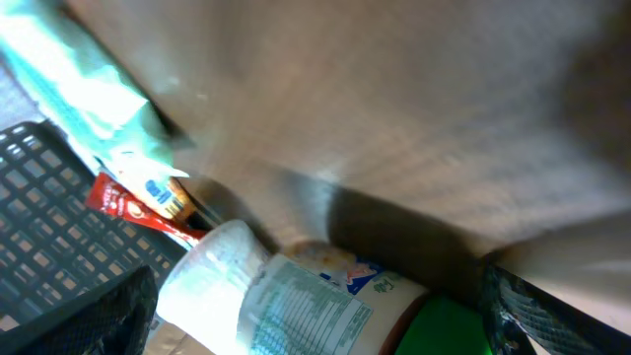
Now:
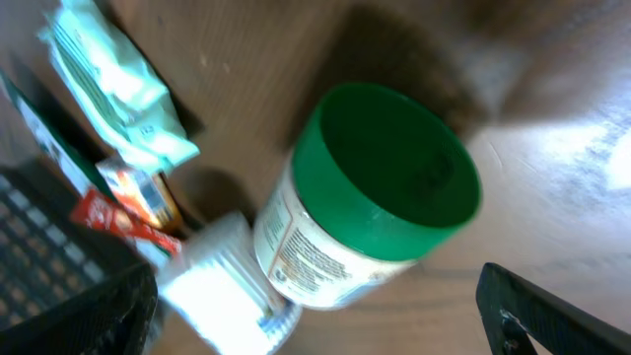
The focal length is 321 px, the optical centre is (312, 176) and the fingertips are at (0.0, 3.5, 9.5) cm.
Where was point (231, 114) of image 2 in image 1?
[217, 138]
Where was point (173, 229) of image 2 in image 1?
[185, 218]
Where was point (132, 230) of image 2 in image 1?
[143, 219]
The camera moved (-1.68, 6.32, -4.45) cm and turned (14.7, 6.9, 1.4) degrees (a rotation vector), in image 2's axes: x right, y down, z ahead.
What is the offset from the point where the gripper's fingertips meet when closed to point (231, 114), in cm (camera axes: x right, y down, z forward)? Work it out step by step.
Same point in image 1: (217, 138)
Lens distortion: small
Corrected for the turn = (217, 138) rotated by (-14.7, -6.9, -1.4) degrees = (173, 224)
Parallax in y = 224 - 114 = 110 px
Pixels from centre = 224 - 176 = 48 px
Depth = (focal length · move down - pixels from centre · move ahead) / parallax = (321 · 6.32 - 48 · (-4.45)) / 110 = (2028.72 - (-213.6)) / 110 = 2242.32 / 110 = 20.4 cm
Right of the camera = (x - centre x) · depth / focal length = (231 - 312) · 20.4 / 321 = -5.1 cm
Down from the camera = (y - centre y) · depth / focal length = (114 - 176) · 20.4 / 321 = -3.9 cm
Offset = (right, down, depth) - fingertips = (-5.1, -3.9, 20.4) - (0.0, 3.5, 9.5) = (-5.1, -7.4, 10.9) cm
If I closed now, would that point be between the fingertips? no
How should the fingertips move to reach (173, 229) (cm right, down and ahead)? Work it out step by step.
Same point in image 1: (185, 218)
Lens distortion: small
Corrected for the turn = (185, 218) rotated by (-14.7, -6.9, -1.4) degrees = (128, 316)
Parallax in y = 316 - 229 = 87 px
Pixels from centre = 316 - 176 = 140 px
Depth = (focal length · move down - pixels from centre · move ahead) / parallax = (321 · 6.32 - 140 · (-4.45)) / 87 = (2028.72 - (-623)) / 87 = 2651.72 / 87 = 30.5 cm
Right of the camera ≈ -13.4 cm
Down from the camera ≈ 5.1 cm
Offset = (right, down, depth) - fingertips = (-13.4, 5.1, 30.5) - (0.0, 3.5, 9.5) = (-13.4, 1.6, 21.0) cm
If I closed now, would that point be between the fingertips? no
